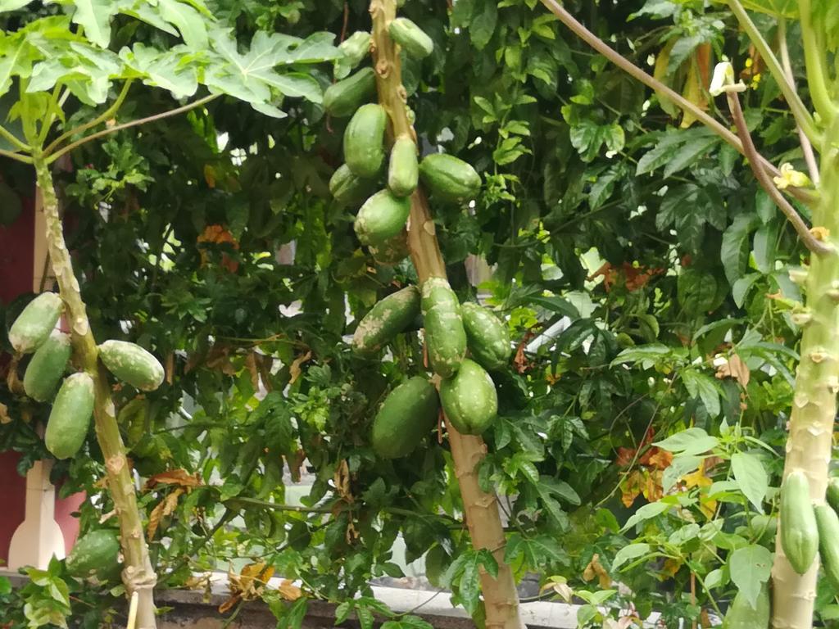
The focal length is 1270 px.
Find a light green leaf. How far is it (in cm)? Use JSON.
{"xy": [750, 570], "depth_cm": 212.6}
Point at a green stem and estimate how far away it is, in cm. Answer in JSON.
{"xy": [93, 121], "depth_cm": 242.5}
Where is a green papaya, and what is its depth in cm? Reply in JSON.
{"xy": [798, 522], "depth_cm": 197.5}
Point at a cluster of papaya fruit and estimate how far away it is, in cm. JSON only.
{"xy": [372, 153], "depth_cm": 252.2}
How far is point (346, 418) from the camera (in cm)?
329.3
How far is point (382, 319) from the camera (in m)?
2.686
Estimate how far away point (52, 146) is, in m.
2.358
